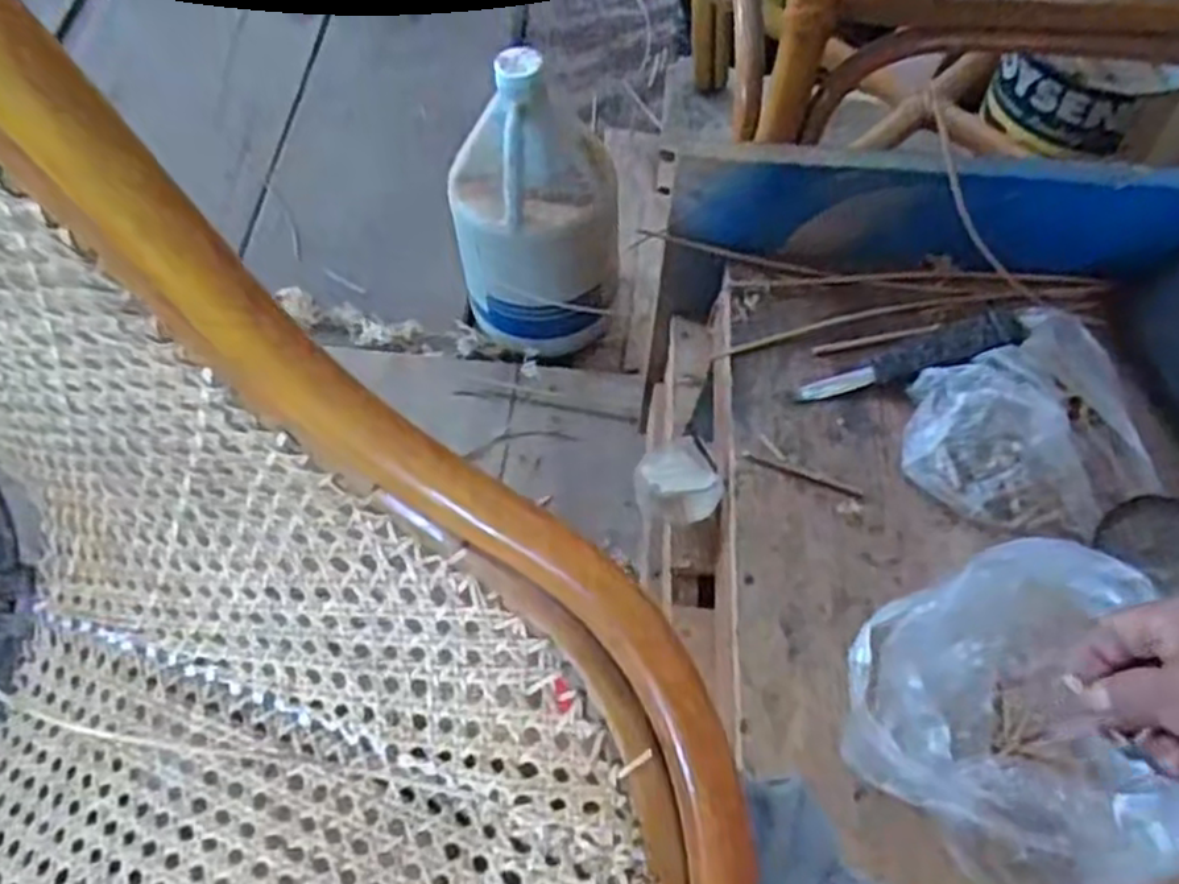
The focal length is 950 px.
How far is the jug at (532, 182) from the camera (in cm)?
88.0
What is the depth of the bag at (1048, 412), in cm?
55.8
